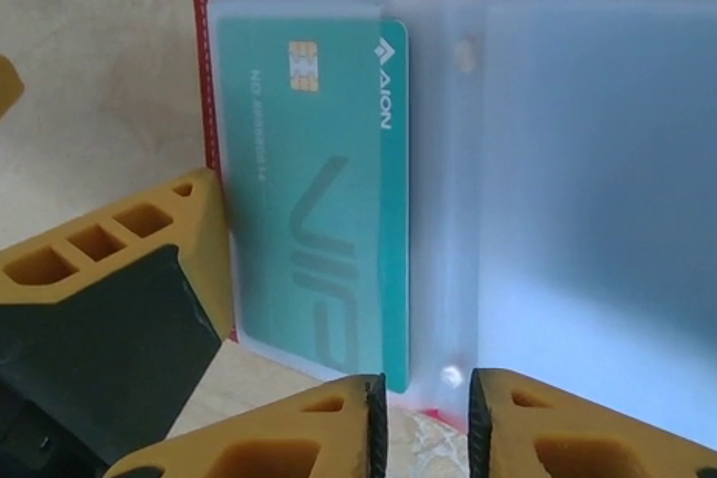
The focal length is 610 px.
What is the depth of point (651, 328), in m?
0.113
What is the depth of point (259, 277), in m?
0.160
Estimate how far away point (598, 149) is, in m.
0.109
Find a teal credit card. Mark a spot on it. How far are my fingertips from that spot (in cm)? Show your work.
Where the fingertips would meet: pixel (429, 398), depth ≈ 9.4 cm
Teal credit card: pixel (313, 90), depth ≈ 13.6 cm
Ahead = object depth − fingertip depth = 13.6 − 9.4 = 4.2 cm
Right of the fingertips ≈ -2.6 cm
Down from the fingertips ≈ -5.4 cm
Total distance = √(ahead² + right² + down²) = √(4.2² + (-2.6)² + (-5.4)²) = 7.3 cm
